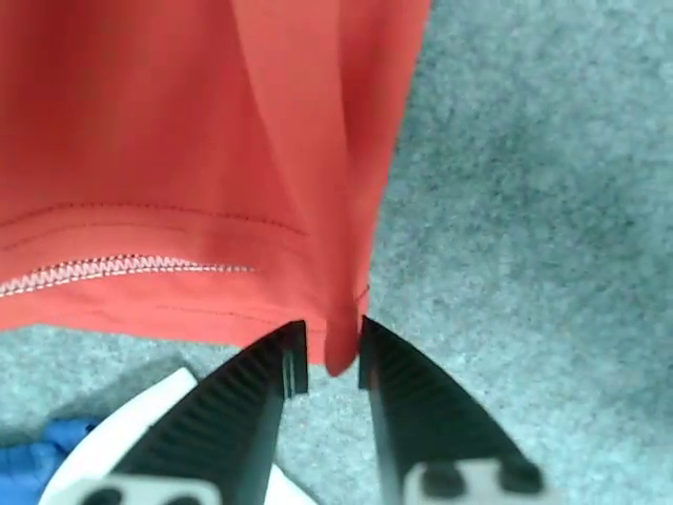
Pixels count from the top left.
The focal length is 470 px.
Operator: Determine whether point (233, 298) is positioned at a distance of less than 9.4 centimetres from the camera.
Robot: no
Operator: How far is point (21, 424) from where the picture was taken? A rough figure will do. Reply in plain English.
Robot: Seen from the camera, point (21, 424) lies at a depth of 17 centimetres.
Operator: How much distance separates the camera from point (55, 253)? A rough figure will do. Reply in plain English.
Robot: The estimated depth of point (55, 253) from the camera is 14 centimetres.
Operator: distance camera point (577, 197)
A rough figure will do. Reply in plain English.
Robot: The camera is separated from point (577, 197) by 15 centimetres.
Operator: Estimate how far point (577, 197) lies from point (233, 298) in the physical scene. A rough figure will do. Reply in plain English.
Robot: The 3D distance between point (233, 298) and point (577, 197) comes to 11 centimetres.
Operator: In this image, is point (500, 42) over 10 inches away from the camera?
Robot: no
